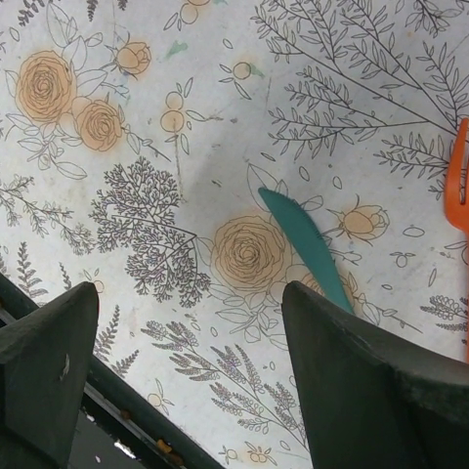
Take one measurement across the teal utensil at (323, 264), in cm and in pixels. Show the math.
Actual size ≈ 6.5 cm
Endpoints: (276, 192), (352, 308)
Size in pixels = √((352 - 276)² + (308 - 192)²) = 139 px
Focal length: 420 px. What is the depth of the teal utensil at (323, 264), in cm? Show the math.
Distance from the camera = focal length · actual size / size in pixels = 420 · 6.5 / 139 = 19.6 cm
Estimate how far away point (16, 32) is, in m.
0.237
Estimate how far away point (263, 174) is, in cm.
20.4
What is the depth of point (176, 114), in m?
0.214
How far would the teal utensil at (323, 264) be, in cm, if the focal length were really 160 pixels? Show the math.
Distance from the camera = focal length · actual size / size in pixels = 160 · 6.5 / 139 = 7.5 cm
